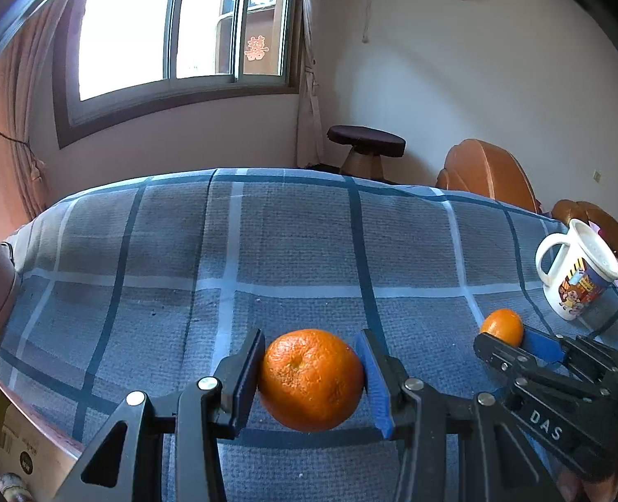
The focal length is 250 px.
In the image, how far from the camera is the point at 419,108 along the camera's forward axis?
1.810 metres

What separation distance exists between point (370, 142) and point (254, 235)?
1.762m

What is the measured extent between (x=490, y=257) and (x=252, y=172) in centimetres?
25.9

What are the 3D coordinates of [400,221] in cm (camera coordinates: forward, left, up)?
(22.0, -8.4, 2.8)

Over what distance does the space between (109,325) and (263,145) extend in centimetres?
185.1

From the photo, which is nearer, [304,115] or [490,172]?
[490,172]

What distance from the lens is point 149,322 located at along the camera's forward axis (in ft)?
0.493

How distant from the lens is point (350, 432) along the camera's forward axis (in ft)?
0.361

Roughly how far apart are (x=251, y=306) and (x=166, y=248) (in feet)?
0.299

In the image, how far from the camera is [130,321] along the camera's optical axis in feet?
0.487

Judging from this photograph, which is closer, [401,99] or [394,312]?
[394,312]

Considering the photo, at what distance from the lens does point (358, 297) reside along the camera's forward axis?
182 millimetres

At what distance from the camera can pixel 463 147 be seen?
1264mm

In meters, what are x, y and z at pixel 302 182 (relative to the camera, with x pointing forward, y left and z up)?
(0.221, 0.006, 0.062)

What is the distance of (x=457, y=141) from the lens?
1.801 m

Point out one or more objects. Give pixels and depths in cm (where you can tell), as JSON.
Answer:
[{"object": "checked cloth", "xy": [306, 241], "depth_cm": 20.1}, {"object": "window", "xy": [174, 40]}]

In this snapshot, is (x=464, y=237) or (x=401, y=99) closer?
(x=464, y=237)

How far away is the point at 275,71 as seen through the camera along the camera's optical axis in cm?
171.8
